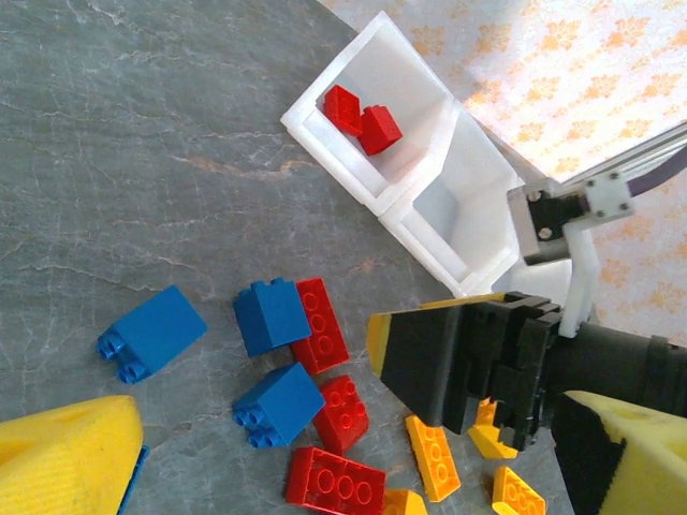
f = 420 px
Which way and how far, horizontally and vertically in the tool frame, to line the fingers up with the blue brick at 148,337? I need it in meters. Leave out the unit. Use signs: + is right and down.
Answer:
[-0.10, 0.06]
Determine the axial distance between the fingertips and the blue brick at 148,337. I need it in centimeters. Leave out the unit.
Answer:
10
